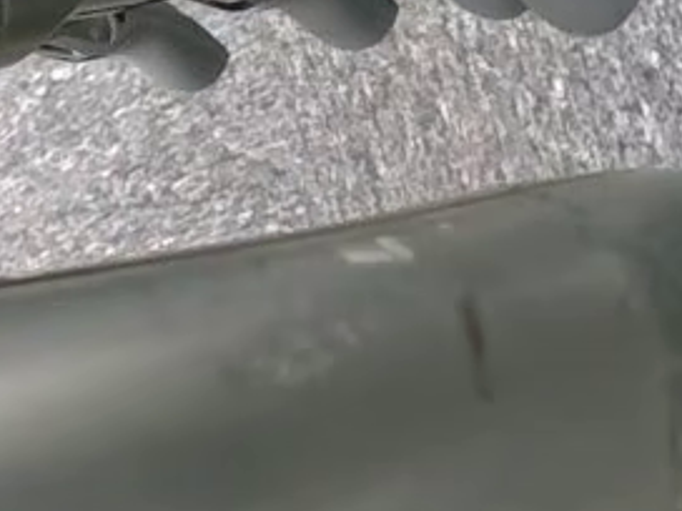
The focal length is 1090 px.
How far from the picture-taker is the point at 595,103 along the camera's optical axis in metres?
0.79

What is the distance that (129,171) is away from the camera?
103.5 cm

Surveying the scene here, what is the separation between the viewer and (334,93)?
91.2 cm

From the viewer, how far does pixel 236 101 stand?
3.182ft

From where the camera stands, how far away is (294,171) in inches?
36.56

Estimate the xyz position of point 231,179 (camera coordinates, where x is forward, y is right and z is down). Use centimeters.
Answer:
(96.4, -9.8, -6.8)

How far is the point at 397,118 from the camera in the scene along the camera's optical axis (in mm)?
877

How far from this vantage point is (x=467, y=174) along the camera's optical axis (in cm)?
83.9

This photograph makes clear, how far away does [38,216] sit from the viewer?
1102 millimetres

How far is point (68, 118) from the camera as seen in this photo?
42.87 inches
